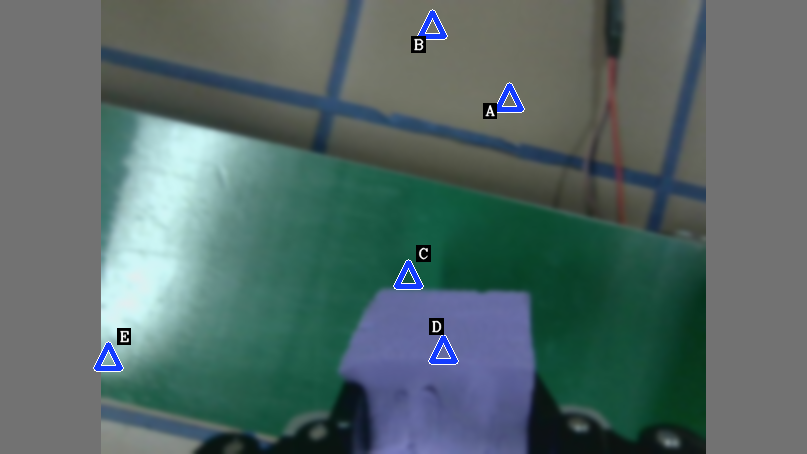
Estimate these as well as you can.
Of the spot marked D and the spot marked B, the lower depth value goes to the spot marked D.
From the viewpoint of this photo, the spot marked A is 0.303 m away.
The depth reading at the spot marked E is 0.222 m.
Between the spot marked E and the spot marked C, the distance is 0.159 m.
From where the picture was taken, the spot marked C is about 0.229 m away.
